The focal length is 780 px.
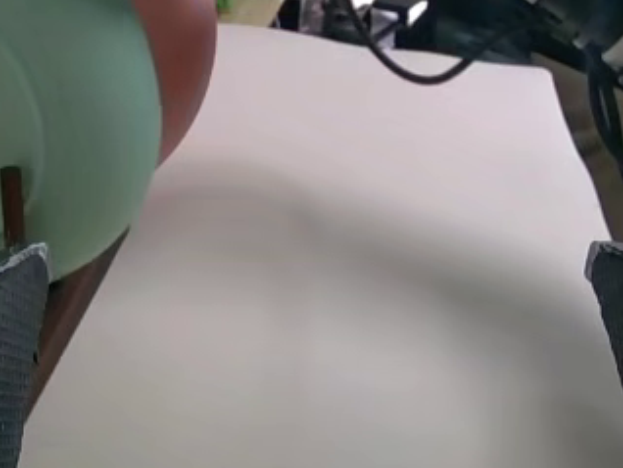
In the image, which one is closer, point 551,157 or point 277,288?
point 277,288

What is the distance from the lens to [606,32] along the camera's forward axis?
1.116 feet

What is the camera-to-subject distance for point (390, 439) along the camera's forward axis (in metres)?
0.307

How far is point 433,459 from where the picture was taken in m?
0.301

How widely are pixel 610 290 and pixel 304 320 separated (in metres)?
0.267

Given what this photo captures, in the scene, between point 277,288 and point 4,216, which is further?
point 277,288

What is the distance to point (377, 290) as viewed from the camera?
0.391 metres

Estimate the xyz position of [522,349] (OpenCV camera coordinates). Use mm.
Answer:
(95, 53, 366)

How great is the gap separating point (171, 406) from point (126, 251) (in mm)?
110

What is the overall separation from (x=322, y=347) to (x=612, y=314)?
25.3cm

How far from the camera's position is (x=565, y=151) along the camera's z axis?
577 millimetres

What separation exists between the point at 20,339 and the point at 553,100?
2.117ft

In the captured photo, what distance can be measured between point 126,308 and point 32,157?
0.321 feet

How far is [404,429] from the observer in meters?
0.312

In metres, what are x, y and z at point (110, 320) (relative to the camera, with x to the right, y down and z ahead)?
(-0.089, 0.038, 0.338)

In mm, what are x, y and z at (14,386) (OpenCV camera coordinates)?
(-34, 18, 87)

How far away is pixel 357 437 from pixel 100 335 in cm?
11.5

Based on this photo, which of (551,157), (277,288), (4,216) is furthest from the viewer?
(551,157)

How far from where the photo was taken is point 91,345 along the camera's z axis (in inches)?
12.66

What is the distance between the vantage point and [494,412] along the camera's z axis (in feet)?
1.080

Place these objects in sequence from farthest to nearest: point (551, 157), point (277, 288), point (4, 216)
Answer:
point (551, 157) → point (277, 288) → point (4, 216)

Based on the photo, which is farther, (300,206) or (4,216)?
(300,206)

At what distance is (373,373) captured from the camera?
0.338 meters
